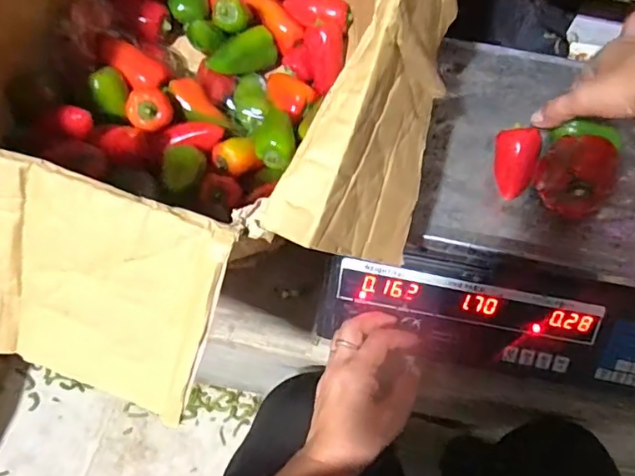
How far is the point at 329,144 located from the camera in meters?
0.274

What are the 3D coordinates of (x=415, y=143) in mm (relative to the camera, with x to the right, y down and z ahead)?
(67, -64, 342)

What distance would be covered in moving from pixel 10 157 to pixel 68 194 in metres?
0.031

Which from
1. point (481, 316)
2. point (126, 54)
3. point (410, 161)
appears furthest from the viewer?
point (126, 54)

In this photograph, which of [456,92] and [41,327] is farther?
[456,92]

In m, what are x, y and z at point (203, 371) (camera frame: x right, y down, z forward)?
(-0.190, 0.231, 0.931)

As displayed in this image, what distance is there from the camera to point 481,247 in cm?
42.1

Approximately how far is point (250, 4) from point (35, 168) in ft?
1.264

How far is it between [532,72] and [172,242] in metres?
0.382

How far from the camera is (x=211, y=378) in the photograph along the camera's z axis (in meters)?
0.940

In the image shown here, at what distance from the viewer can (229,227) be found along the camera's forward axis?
273 mm

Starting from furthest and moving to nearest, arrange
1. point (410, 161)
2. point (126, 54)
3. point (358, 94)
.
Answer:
point (126, 54) → point (410, 161) → point (358, 94)

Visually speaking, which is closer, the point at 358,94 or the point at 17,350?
the point at 358,94

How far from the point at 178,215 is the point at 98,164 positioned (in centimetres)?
25.3

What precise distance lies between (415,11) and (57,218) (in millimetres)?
224

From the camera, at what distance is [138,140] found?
1.592 feet

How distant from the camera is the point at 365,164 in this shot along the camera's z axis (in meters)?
0.297

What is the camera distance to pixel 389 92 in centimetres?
29.7

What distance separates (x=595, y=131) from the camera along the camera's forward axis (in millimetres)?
431

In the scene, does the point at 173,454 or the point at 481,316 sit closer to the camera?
the point at 481,316

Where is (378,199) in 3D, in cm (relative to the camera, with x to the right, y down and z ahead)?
(3.9, -2.4, 31.9)

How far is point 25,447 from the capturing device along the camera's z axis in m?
0.943

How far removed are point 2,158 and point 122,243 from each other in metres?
0.067
